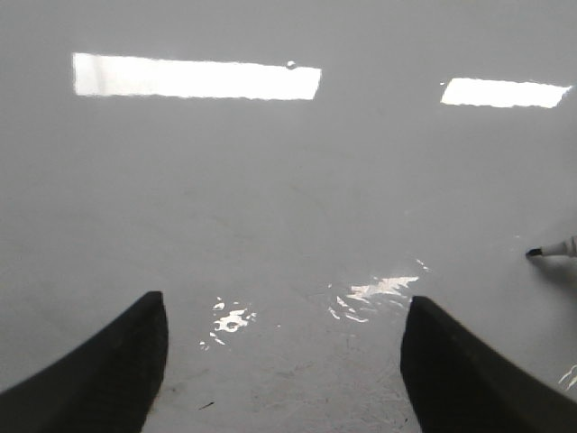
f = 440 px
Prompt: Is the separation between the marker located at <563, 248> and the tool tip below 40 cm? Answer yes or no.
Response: yes

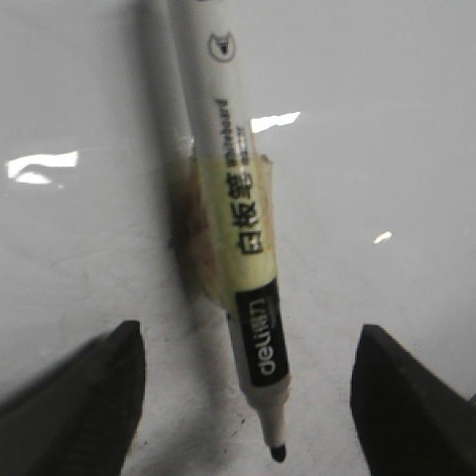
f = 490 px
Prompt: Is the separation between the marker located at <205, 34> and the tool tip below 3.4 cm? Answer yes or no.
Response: no

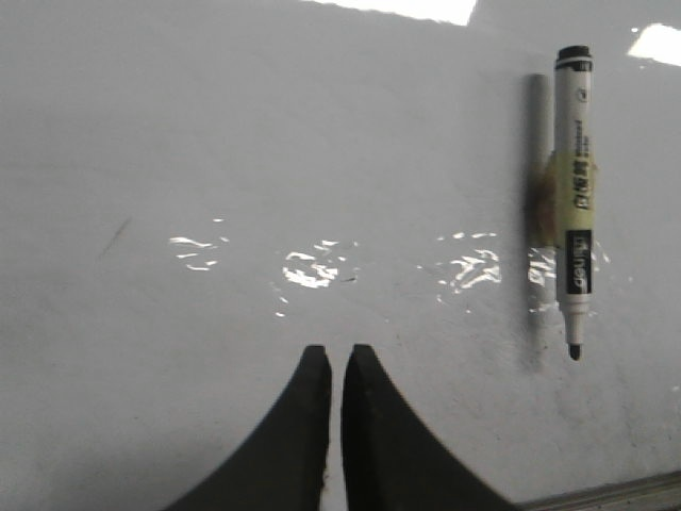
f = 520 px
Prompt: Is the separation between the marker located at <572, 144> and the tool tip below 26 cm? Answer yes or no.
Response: yes

